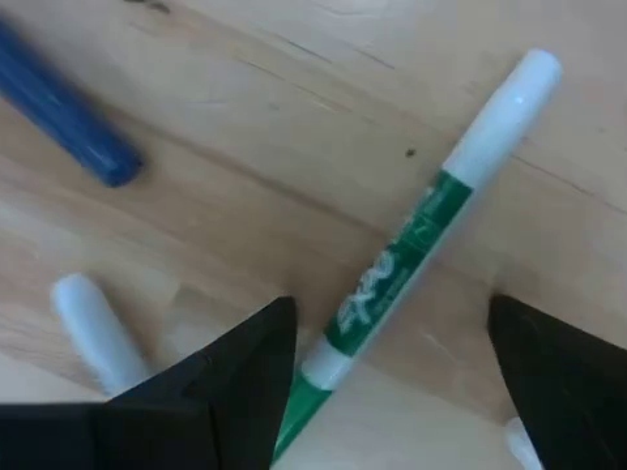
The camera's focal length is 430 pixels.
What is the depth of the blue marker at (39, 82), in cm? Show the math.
Actual span ≈ 1.2 cm
Edges: (17, 109), (54, 66)
Span in pixels = √((54 − 17)² + (109 − 66)²) = 57 px
Distance = focal length × actual span / span in pixels = 430 × 1.2 / 57 = 9.1 cm
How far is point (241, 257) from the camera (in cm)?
10.5
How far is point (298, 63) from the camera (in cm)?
9.1
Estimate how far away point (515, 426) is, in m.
0.114
